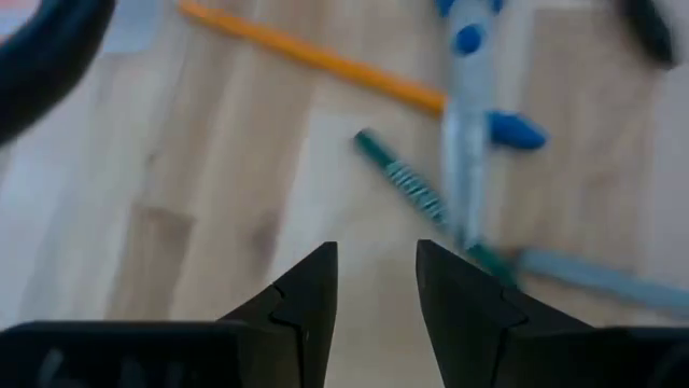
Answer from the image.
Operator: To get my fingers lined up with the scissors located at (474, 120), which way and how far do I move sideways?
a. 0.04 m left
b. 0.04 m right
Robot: b
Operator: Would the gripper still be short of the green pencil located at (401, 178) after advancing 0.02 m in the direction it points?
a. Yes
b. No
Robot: a
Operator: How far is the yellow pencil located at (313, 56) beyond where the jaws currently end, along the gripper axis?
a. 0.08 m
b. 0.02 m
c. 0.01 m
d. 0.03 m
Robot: a
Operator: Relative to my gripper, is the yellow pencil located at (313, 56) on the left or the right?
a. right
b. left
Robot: b
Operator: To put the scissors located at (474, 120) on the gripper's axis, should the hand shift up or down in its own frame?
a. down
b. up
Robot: b
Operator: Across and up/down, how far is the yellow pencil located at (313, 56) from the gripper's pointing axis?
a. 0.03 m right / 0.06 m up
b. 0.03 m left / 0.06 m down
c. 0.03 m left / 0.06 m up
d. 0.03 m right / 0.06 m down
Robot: c
